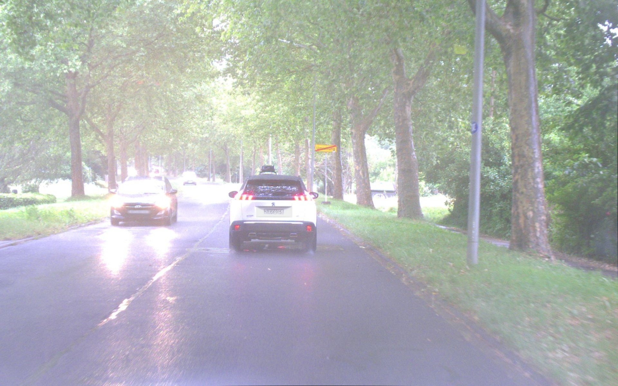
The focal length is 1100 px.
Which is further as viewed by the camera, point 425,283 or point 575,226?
point 575,226

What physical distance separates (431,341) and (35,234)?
656 inches

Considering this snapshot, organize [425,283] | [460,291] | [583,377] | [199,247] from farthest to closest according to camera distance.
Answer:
[199,247], [425,283], [460,291], [583,377]

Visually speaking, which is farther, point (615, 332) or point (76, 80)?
point (76, 80)

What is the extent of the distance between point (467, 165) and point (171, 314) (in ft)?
125

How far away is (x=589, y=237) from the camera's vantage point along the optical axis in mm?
35970

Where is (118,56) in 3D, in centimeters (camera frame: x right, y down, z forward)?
(-903, -633, 5286)

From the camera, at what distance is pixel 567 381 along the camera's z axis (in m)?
7.74

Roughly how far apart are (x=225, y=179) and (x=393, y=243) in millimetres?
4058

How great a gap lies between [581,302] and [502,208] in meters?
35.9

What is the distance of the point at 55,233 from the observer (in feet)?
86.8

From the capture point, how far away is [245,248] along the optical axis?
21139mm

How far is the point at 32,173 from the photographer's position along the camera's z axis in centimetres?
7763

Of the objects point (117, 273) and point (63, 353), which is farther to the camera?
point (117, 273)

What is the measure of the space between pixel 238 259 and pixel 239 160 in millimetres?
1868

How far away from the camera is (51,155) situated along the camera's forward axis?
78.1 m

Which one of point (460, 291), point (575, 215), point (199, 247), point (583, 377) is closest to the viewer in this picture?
point (583, 377)

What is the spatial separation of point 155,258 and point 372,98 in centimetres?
2868

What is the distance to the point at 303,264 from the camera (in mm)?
18945

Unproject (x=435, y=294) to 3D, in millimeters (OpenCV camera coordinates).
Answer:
(1680, 1368, 14375)

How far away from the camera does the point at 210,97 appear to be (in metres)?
72.3

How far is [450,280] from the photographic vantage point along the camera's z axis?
14.7m

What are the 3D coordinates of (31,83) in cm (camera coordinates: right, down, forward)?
(-1406, -538, 5636)
